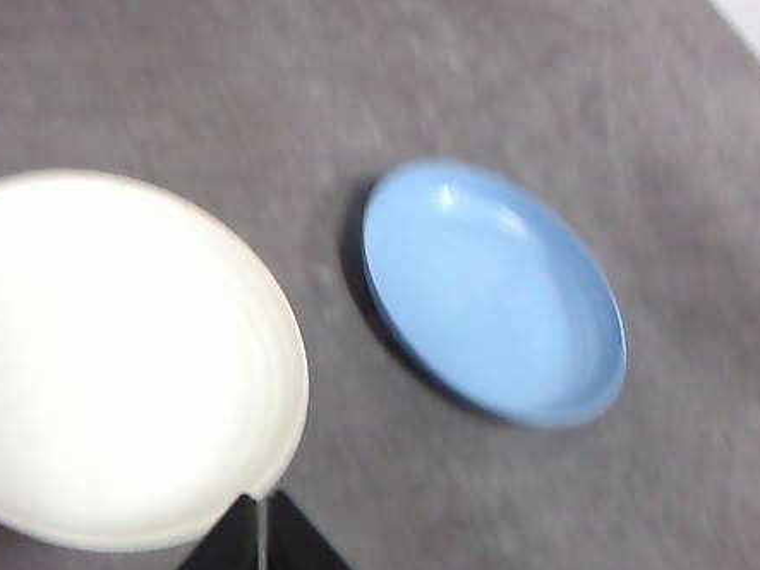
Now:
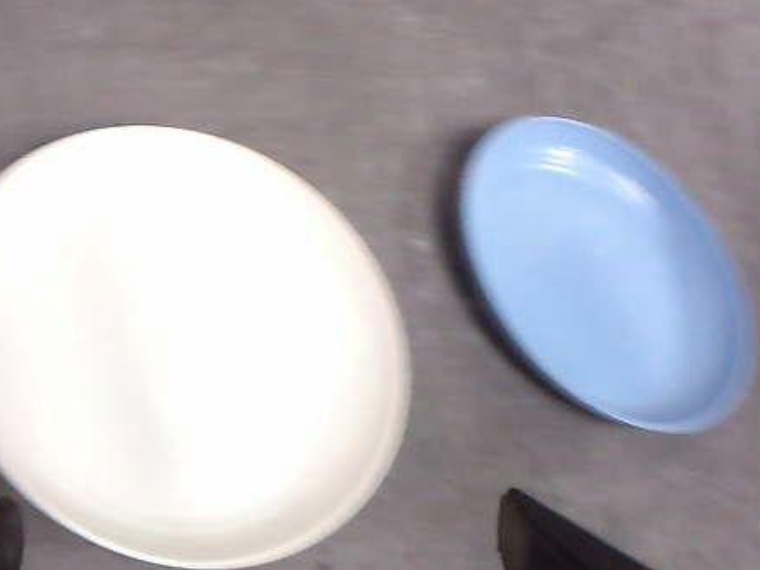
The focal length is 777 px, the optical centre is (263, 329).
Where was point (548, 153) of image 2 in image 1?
[441, 197]
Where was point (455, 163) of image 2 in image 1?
[358, 207]
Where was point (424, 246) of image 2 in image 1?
[331, 277]
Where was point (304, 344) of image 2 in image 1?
[218, 361]
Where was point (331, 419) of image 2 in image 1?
[243, 424]
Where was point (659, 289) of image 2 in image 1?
[550, 312]
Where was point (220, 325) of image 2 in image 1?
[139, 345]
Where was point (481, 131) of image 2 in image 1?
[377, 177]
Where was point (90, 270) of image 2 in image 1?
[18, 299]
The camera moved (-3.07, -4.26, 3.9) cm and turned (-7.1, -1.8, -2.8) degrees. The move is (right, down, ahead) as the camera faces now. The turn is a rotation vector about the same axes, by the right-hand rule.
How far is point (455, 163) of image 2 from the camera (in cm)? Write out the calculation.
In image 1: (358, 207)
Lens distortion: small
With the camera's turn undone = (358, 207) rotated by (7.1, 1.8, 2.8) degrees = (394, 111)
Parallax in x = 394 - 455 = -61 px
Pixels from centre = 394 - 263 = 131 px
Depth = (focal length × move right - pixels from centre × move ahead) / parallax = (777 × (-3.07) - 131 × 3.9) / (-61) = (-2385.39 - 510.9) / (-61) = -2896.29 / (-61) = 47.5 cm
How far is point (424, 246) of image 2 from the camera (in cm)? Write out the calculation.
In image 1: (331, 277)
Lens distortion: small
With the camera's turn undone = (331, 277) rotated by (7.1, 1.8, 2.8) degrees = (362, 183)
Parallax in y = 183 - 246 = -63 px
Pixels from centre = 183 - 329 = -146 px
Depth = (focal length × move down - pixels from centre × move ahead) / parallax = (777 × (-4.26) - (-146) × 3.9) / (-63) = (-3310.02 - (-569.4)) / (-63) = -2740.62 / (-63) = 43.5 cm
